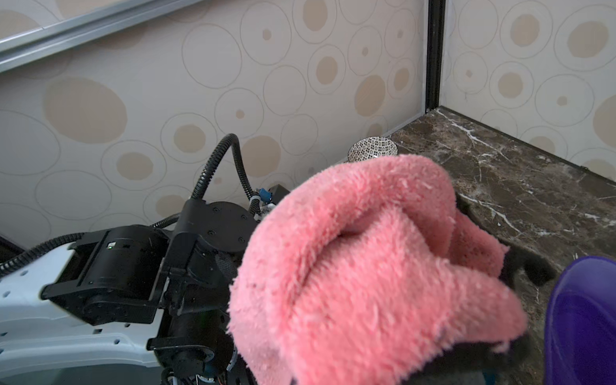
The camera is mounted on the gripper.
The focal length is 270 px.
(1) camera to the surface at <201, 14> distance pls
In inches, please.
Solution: The camera is 18.5 in from the surface at <201, 14>.
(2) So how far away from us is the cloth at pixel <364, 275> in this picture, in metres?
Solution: Estimated at 0.062 m.
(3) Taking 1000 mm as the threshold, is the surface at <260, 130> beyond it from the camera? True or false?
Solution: False
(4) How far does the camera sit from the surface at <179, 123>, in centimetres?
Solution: Maybe 54.3 cm.
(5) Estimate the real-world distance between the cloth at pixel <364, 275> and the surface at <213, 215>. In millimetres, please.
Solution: Straight line: 216 mm.
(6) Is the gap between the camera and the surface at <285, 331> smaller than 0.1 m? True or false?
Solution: True
